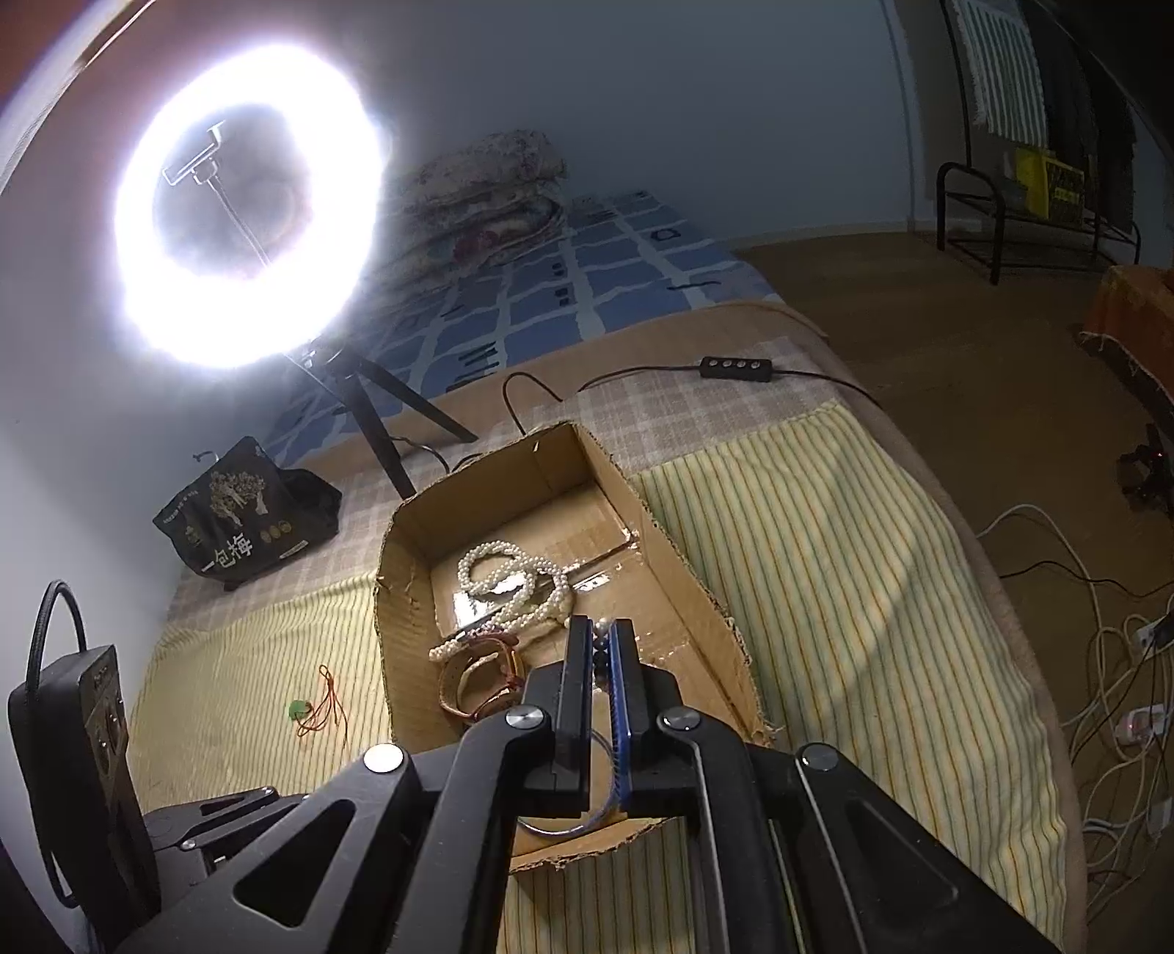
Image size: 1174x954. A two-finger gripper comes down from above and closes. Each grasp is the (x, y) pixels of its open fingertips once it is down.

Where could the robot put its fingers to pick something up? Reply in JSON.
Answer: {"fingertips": [[753, 393], [767, 357]]}

